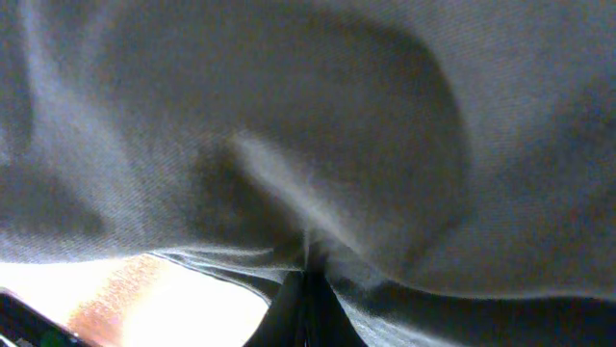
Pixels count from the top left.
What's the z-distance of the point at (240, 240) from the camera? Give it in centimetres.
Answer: 9.2 centimetres
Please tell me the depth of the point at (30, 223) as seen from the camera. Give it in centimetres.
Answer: 10.8 centimetres
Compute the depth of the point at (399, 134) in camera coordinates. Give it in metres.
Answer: 0.065 metres
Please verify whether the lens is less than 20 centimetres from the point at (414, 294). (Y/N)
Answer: Y
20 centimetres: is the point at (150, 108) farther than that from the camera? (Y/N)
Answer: N
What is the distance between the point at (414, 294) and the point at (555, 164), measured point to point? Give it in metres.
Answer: 0.049 metres
